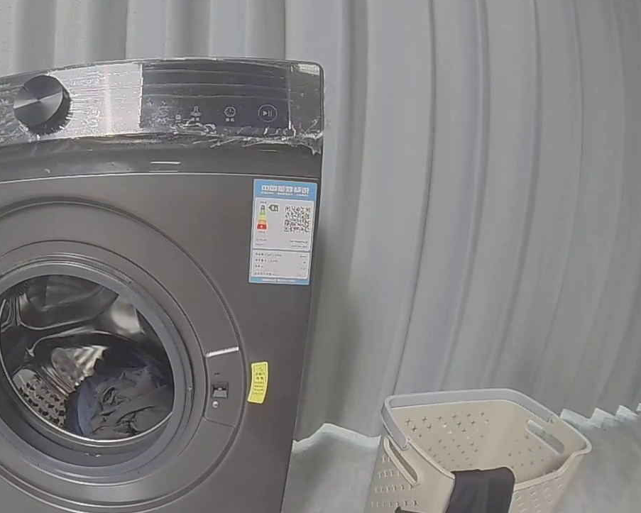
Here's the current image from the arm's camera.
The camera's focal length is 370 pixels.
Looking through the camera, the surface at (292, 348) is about 420 millimetres away.
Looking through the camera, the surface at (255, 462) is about 433 millimetres away.
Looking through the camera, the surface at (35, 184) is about 322 millimetres away.
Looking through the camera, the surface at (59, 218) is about 343 millimetres away.
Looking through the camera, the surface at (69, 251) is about 353 millimetres away.
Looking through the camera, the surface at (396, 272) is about 1051 millimetres away.
